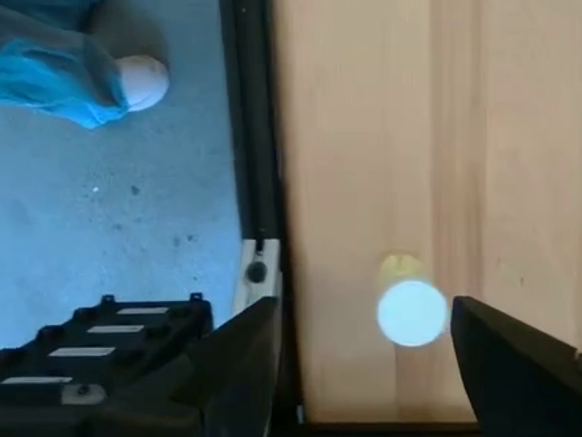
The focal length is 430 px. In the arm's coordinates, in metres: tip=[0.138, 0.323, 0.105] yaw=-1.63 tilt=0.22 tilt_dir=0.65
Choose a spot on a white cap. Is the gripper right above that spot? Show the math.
White cap: pixel (413, 305)
Spot straight below the gripper: (388, 226)
Offset right in the picture ≈ 0.011 m
Offset up in the picture ≈ -0.018 m
Picture right, in the arm's axes = (cos(yaw), sin(yaw)) = (cos(-1.63), sin(-1.63)) = (-0.059, -0.998)
Picture up, in the arm's axes = (-sin(yaw), cos(yaw)) = (0.998, -0.059)
Move = offset right × picture right + offset up × picture up = 0.011 × (-0.059, -0.998) + (-0.018) × (0.998, -0.059) = (-0.019, -0.010) m
Target = tip + move = (0.138, 0.323) + (-0.019, -0.010) = (0.119, 0.313) m
Length of the move = √((-0.019)² + (-0.010)²) = 0.021 m
Lined up (within 0.02 m)? 0.021 ≥ 0.02, so no
